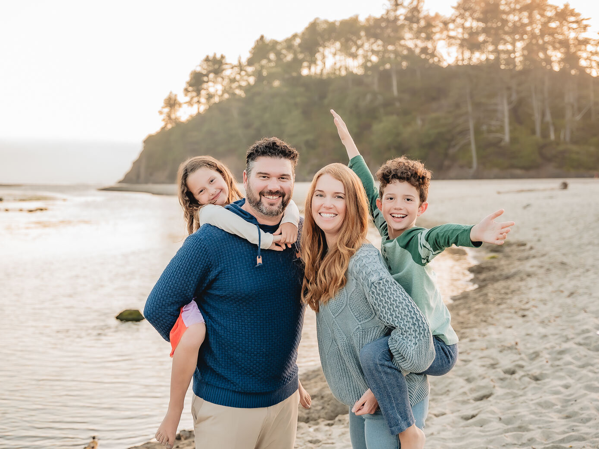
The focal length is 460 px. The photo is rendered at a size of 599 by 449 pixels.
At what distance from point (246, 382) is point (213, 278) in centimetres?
51

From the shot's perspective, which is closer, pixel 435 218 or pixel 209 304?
pixel 209 304

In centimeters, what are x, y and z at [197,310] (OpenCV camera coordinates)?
(-48, 40, 219)

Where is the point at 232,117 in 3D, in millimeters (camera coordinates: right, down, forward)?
(-9814, -15610, 67682)

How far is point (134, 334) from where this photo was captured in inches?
305

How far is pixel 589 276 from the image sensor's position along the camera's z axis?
806 cm

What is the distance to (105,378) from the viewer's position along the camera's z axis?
6089mm

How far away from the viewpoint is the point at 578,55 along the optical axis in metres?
43.9

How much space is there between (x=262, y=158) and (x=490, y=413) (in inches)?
131

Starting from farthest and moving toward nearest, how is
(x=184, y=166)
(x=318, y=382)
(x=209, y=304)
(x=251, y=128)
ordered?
(x=251, y=128), (x=318, y=382), (x=184, y=166), (x=209, y=304)

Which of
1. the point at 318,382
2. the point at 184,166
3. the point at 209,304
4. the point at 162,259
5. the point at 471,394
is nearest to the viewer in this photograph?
the point at 209,304

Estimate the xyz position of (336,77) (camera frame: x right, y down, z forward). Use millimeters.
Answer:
(4872, -19597, 61626)

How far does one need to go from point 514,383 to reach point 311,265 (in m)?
3.51

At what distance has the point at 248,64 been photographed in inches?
2761

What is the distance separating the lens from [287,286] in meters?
2.21

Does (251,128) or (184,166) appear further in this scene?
(251,128)

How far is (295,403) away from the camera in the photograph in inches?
95.8

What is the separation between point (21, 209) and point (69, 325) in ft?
110

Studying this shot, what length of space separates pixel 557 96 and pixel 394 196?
170 ft

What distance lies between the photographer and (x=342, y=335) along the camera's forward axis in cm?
208

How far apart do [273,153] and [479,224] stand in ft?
3.31

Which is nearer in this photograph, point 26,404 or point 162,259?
point 26,404

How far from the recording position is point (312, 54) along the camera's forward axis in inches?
2522
